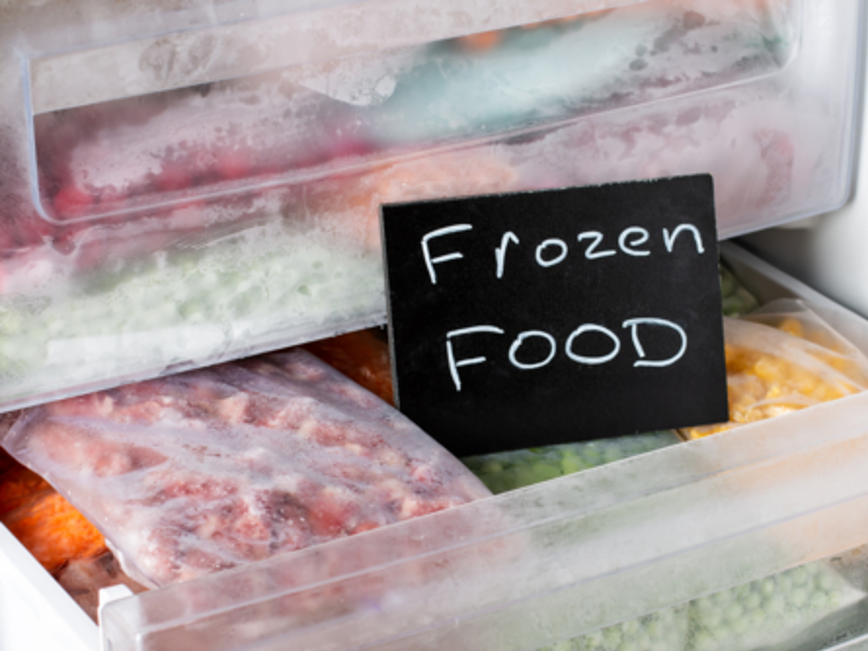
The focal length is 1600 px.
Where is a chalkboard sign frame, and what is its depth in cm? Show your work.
Position in the image: (556, 314)
Opposite edges: (393, 326), (720, 299)
Apparent size = sqrt((720 - 393)^2 + (326 - 299)^2) = 328 px
Actual size: about 14.5 cm
Depth = focal length * actual size / apparent size = 1600 * 14.5 / 328 = 70.7 cm
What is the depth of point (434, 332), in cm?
68.8
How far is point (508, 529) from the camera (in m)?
0.610
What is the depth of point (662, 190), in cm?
71.2
